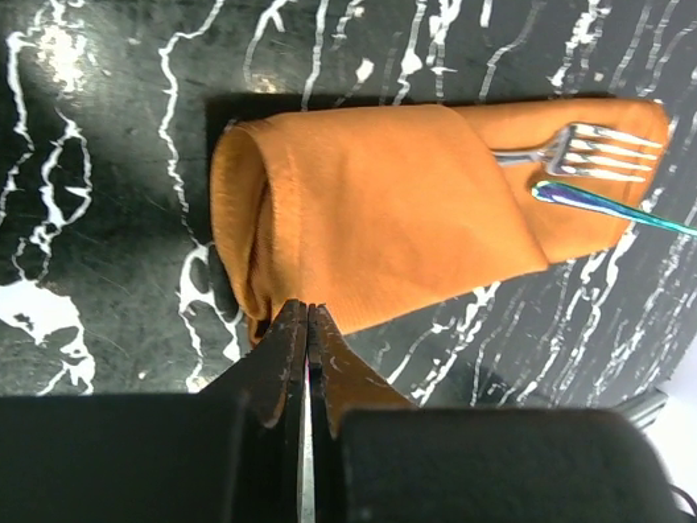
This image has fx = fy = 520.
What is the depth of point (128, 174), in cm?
13.7
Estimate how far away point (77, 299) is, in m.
0.143
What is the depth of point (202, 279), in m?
0.166
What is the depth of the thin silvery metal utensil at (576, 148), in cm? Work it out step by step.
Actual span ~ 2.7 cm
Endpoints: (574, 176), (578, 123)
Apparent span = sqrt((578 - 574)**2 + (176 - 123)**2) = 53 px
Distance from the camera = focal length * actual span / apparent span = 520 * 2.7 / 53 = 26.5 cm
